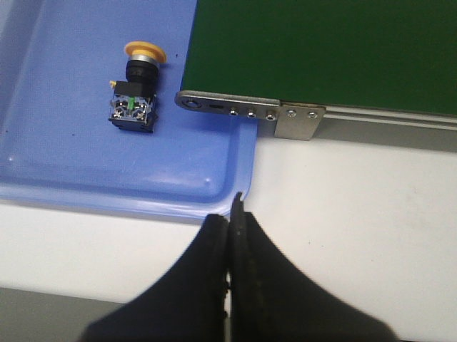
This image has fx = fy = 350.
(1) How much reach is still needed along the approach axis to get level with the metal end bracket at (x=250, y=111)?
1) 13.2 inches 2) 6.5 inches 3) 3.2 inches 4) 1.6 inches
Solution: 2)
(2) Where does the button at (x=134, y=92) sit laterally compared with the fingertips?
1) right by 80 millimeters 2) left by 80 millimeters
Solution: 2)
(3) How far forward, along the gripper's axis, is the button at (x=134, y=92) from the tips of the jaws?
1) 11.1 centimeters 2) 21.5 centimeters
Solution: 2)
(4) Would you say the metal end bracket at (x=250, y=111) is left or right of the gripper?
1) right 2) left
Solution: 1)
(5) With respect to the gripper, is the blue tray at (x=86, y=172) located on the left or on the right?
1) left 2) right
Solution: 1)
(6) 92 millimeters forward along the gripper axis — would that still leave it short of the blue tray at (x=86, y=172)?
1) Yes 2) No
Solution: 1)
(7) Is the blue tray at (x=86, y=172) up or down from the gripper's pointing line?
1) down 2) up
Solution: 1)
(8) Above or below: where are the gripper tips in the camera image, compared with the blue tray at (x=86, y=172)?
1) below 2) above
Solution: 1)
